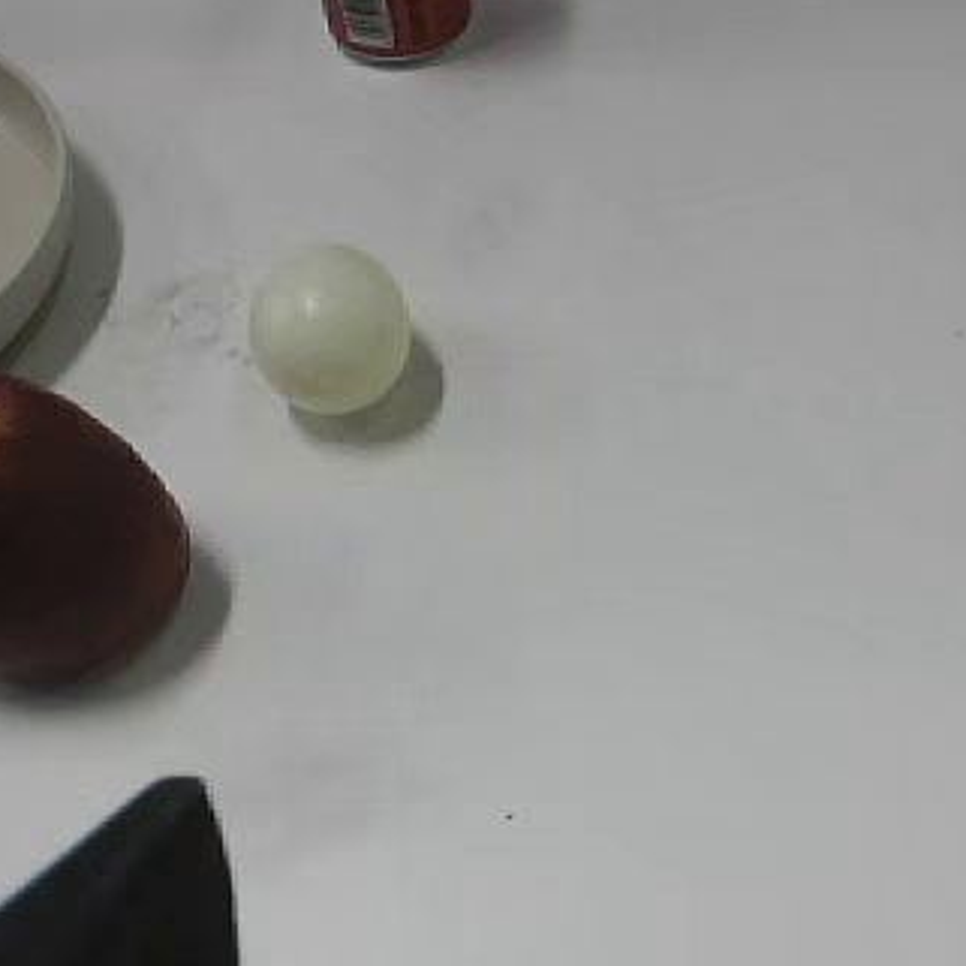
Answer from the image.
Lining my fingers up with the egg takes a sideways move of 3 inches left.
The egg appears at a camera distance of 16 inches.
